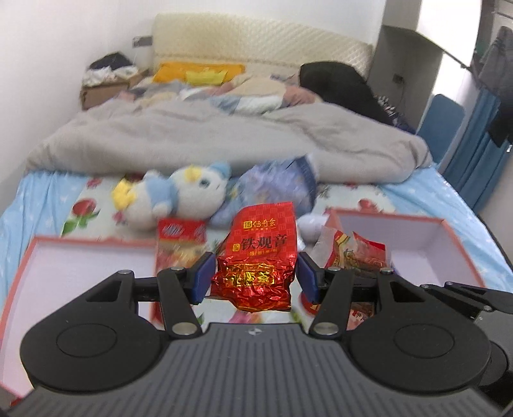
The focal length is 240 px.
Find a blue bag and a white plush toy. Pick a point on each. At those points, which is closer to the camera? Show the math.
Blue bag: pixel (279, 186), depth ≈ 52.4 cm
White plush toy: pixel (180, 196), depth ≈ 46.0 cm
Comparison: 46.0 < 52.4
Closer: white plush toy
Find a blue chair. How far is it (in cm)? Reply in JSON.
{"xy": [441, 119], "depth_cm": 138.1}
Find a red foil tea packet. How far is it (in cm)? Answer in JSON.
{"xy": [258, 253], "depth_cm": 15.2}
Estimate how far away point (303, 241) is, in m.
0.494
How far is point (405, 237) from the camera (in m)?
0.493
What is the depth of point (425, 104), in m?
1.507
